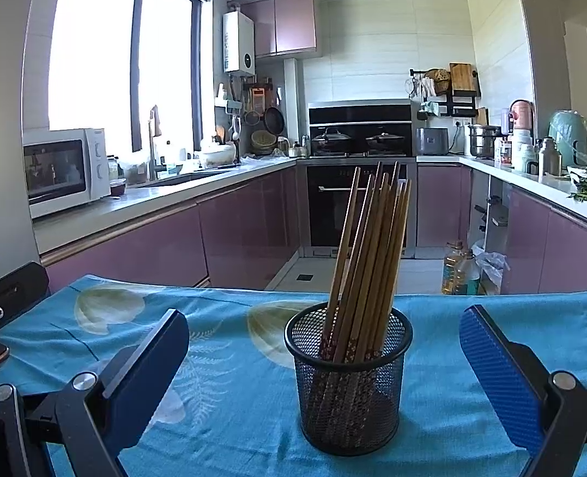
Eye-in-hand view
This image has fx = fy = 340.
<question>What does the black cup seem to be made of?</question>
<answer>It seems to be made of metal mesh.</answer>
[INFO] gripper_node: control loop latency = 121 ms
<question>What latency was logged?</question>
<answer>121 ms</answer>
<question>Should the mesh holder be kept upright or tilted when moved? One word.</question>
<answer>Upright</answer>
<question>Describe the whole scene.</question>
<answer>A bundle of wooden chopsticks stands in a black mesh cup on a table with a blue cloth, with dark gripper fingers on either side. Behind it is a kitchen with purple cabinets, pale countertops and a bright window. A white microwave sits on the left counter, and a stove and oven are at the back.</answer>
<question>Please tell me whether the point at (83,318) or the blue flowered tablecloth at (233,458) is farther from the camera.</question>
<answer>The point at (83,318) is further away.</answer>
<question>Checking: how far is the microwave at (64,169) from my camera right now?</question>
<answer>Maybe 33.3 inches.</answer>
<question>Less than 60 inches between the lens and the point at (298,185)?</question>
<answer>no</answer>
